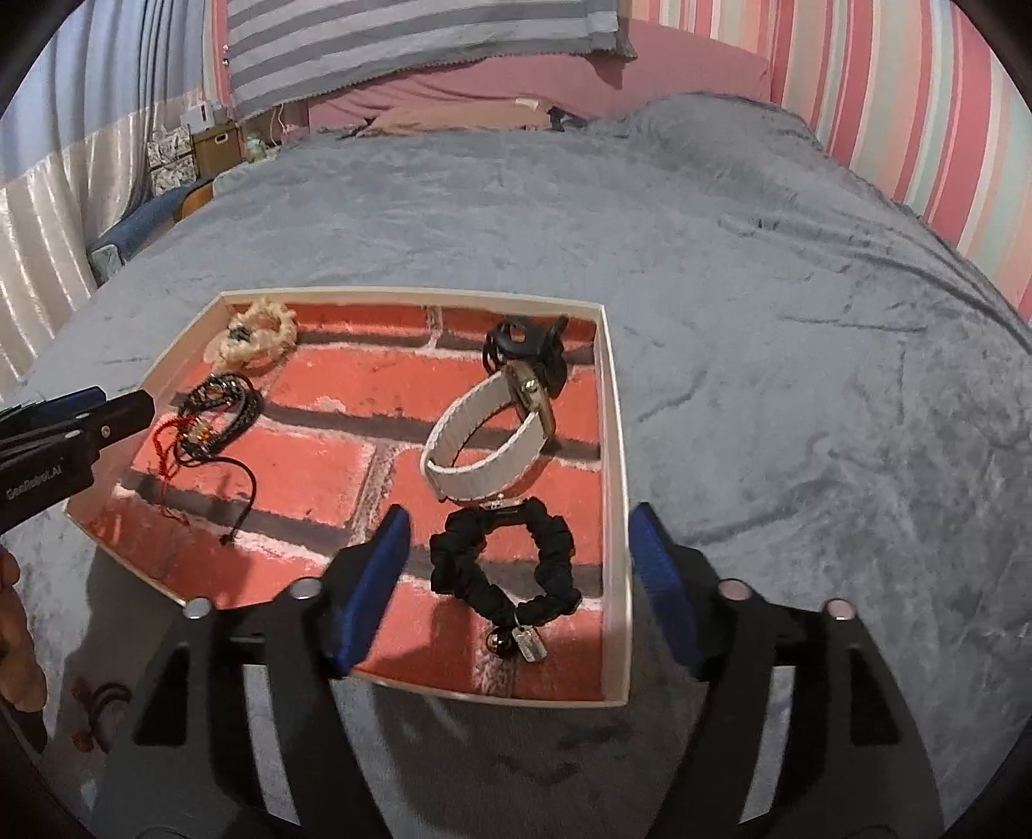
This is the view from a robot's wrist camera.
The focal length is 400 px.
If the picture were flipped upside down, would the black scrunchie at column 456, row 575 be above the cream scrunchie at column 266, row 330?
Yes.

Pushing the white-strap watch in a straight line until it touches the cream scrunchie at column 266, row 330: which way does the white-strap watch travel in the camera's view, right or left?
Left.

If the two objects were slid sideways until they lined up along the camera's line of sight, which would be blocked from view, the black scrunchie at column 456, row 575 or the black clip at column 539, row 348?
The black clip.

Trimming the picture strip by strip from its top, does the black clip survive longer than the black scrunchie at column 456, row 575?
No.

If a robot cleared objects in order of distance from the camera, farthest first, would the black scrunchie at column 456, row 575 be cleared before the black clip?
No.

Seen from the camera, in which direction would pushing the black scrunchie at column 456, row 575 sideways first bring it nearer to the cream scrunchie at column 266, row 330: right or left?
Left.

